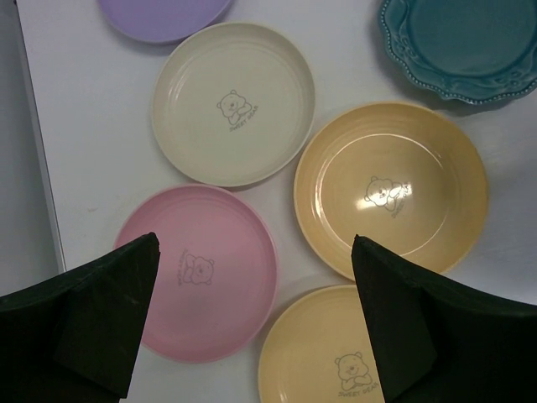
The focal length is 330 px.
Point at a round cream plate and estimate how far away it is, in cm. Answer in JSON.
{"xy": [233, 101], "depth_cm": 40.3}
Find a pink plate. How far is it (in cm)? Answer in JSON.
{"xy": [215, 285], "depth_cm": 38.4}
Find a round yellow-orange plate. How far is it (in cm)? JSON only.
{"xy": [317, 360], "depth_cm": 36.0}
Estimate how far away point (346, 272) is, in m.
0.354
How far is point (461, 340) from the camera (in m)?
0.065
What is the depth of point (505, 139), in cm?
35.9
